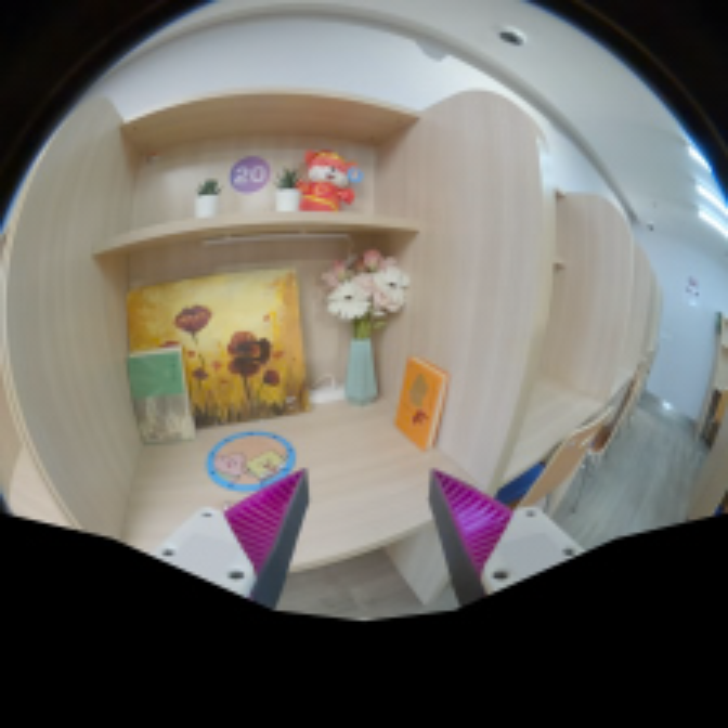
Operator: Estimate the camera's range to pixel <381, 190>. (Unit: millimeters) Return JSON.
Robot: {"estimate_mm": 718}
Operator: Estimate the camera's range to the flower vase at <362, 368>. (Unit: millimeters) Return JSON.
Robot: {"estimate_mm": 790}
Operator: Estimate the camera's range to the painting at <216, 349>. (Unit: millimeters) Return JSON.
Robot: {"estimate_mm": 669}
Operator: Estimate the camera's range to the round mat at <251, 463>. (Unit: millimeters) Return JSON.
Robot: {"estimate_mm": 580}
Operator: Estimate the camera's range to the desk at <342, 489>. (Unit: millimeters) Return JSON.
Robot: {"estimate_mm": 531}
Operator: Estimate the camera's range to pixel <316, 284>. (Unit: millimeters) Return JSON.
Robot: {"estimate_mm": 803}
